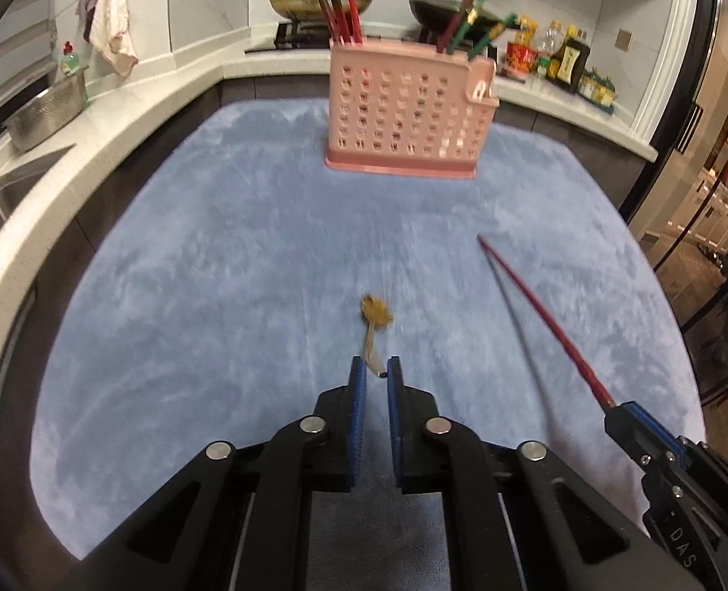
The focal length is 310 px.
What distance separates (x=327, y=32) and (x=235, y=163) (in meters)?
0.70

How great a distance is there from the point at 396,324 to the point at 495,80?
0.70 metres

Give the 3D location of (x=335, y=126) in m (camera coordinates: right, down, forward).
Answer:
(-0.032, -0.179, 0.292)

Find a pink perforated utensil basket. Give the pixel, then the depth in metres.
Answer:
[408,115], 0.277 metres

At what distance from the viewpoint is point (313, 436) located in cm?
7.7

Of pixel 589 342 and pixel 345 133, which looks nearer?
pixel 589 342

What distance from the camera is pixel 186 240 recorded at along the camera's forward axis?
0.837 ft

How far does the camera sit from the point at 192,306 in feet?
0.71

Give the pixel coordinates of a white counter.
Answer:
(125,125)

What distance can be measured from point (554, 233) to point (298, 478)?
355 millimetres

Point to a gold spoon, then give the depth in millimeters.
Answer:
(374, 318), 222 millimeters

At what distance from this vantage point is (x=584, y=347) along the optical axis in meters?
0.22

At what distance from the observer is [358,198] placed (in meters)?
0.30

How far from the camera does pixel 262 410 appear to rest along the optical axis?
7.05 inches

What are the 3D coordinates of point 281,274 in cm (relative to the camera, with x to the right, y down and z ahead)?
(-6.6, -1.6, 24.0)

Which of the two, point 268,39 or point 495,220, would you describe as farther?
point 268,39

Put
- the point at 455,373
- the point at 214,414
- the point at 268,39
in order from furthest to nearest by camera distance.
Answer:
1. the point at 268,39
2. the point at 455,373
3. the point at 214,414

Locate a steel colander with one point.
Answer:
(49,115)

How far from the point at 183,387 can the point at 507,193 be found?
15.29 inches

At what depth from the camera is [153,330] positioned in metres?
0.20

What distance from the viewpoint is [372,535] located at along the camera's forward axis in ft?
0.46

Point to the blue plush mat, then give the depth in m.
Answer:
(215, 270), 0.237 m
